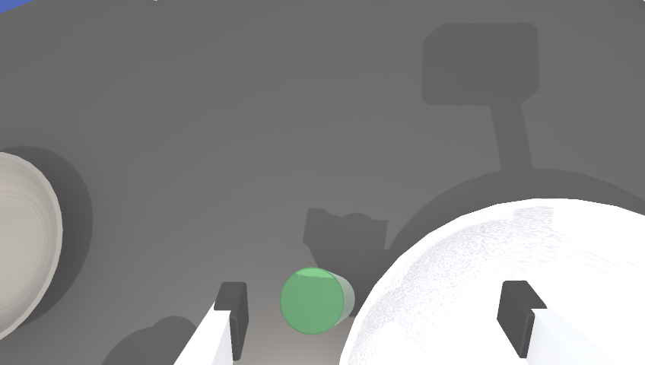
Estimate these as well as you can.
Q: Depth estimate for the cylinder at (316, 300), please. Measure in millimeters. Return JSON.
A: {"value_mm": 163}
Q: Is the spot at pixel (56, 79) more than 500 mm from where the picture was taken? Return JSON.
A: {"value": false}
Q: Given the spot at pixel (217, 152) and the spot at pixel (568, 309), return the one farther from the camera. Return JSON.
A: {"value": "spot at pixel (217, 152)"}
